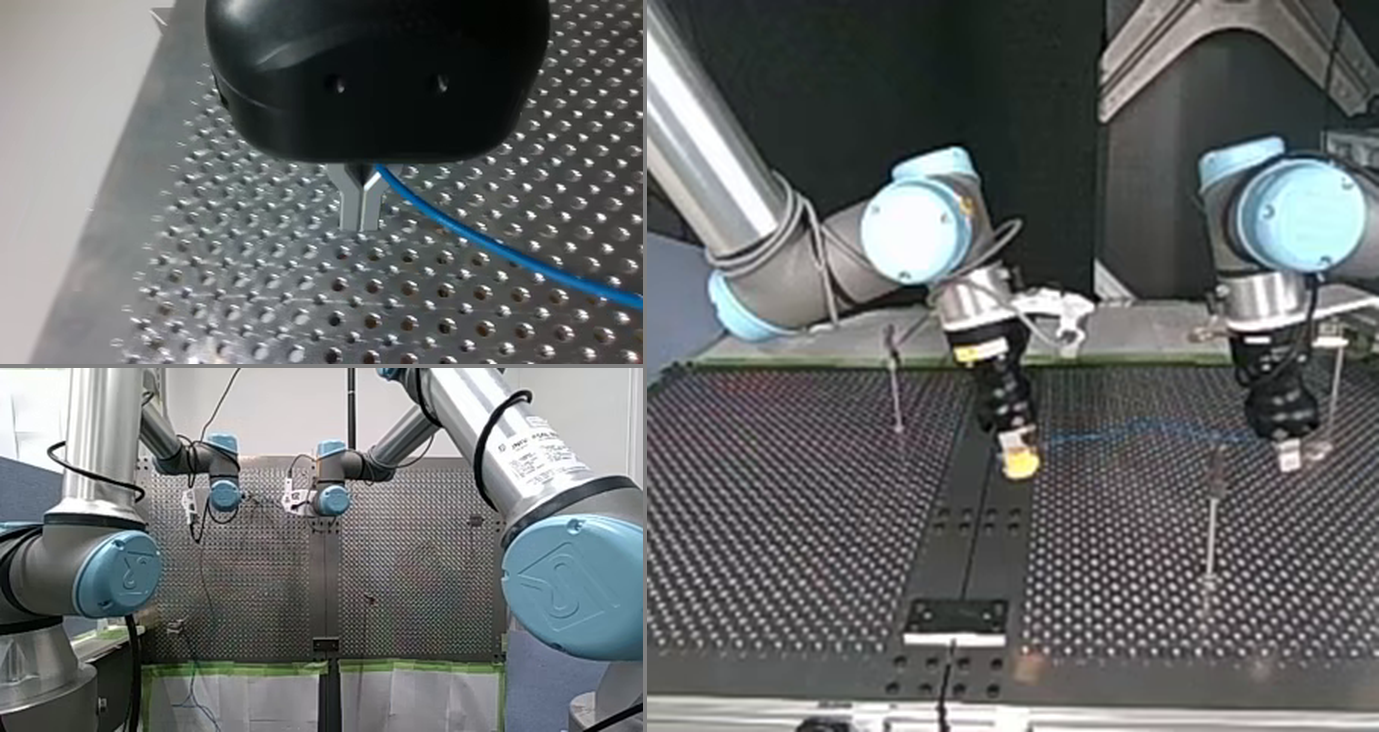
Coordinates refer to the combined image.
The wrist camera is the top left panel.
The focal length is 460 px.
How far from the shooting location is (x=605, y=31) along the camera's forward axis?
13.80 inches

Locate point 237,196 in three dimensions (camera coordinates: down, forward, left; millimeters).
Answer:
(0, 305, 59)

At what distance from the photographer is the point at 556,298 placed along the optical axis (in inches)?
9.96

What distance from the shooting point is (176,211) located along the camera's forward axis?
0.30 m

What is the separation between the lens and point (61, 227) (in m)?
0.33

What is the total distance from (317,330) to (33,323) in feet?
0.60

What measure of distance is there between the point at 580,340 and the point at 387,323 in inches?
3.91

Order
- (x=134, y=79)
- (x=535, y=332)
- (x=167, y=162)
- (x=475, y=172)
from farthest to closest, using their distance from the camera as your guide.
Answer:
(x=134, y=79)
(x=167, y=162)
(x=475, y=172)
(x=535, y=332)

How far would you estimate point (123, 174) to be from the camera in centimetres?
32.4

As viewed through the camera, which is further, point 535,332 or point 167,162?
point 167,162

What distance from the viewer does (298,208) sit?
0.30m

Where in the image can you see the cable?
(491, 246)

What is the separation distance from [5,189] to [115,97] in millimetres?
110

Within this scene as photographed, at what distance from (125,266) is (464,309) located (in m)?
0.20

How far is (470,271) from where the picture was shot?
0.27m

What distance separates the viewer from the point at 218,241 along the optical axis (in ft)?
0.95

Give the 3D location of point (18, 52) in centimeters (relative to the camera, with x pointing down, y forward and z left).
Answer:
(-13.8, 44.0, 29.4)
